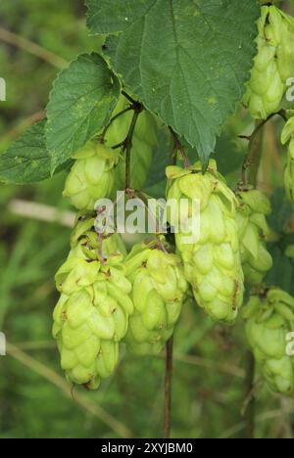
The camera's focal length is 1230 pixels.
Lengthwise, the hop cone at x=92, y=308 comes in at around 5 centimeters.
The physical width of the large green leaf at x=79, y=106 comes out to 2 centimeters.
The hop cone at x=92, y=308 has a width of 2 centimeters.
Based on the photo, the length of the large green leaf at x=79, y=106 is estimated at 4 centimeters.
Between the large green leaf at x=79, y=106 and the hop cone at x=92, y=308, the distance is 6 centimeters.
